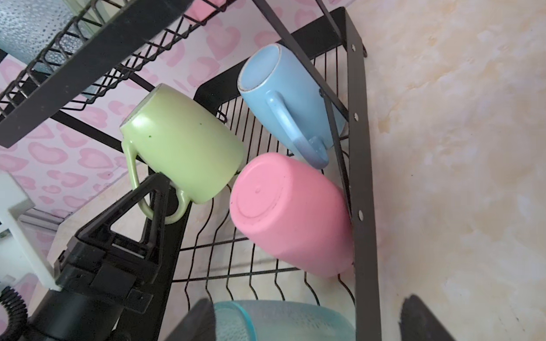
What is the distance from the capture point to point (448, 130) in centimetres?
27.0

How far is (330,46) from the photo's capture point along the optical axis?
39.5cm

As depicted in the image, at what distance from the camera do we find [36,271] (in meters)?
0.240

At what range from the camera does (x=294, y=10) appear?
19.50 inches

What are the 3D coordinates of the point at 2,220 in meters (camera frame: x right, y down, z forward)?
(-0.188, 0.031, 0.232)

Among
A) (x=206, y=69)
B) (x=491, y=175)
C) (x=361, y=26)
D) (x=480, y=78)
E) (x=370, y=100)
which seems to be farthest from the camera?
(x=206, y=69)

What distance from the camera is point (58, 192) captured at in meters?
0.820

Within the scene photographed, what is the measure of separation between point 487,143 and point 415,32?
0.174 m

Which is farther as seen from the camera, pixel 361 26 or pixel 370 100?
pixel 361 26

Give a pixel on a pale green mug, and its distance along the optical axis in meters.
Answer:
(186, 151), 0.292 meters

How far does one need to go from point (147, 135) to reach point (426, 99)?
284 millimetres

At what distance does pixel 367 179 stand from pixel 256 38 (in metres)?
0.374

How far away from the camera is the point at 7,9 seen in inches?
10.53

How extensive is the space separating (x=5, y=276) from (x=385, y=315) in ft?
0.955

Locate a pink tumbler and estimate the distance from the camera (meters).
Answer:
[291, 214], 0.201 meters

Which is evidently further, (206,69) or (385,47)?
(206,69)

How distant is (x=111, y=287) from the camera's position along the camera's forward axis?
0.784 feet

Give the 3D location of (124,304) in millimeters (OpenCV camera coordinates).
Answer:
(-110, 93, 243)

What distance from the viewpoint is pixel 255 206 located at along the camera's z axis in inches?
8.35
